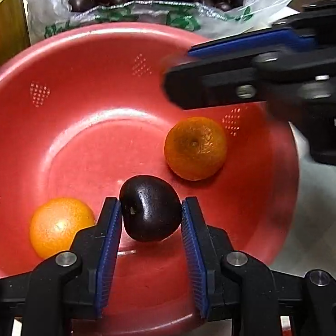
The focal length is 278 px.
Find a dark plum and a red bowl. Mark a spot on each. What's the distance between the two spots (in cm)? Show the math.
Dark plum: pixel (151, 214), depth ≈ 11.2 cm
Red bowl: pixel (78, 99), depth ≈ 20.3 cm
Offset in the image plane ≈ 8.1 cm
Depth offset = 20.3 − 11.2 = 9.1 cm
Total distance = √(offset in the image plane² + depth offset²) = √(8.1² + 9.1²) = 12.2 cm
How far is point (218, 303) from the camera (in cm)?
6.3
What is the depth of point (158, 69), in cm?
19.6
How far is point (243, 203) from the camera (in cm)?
13.7
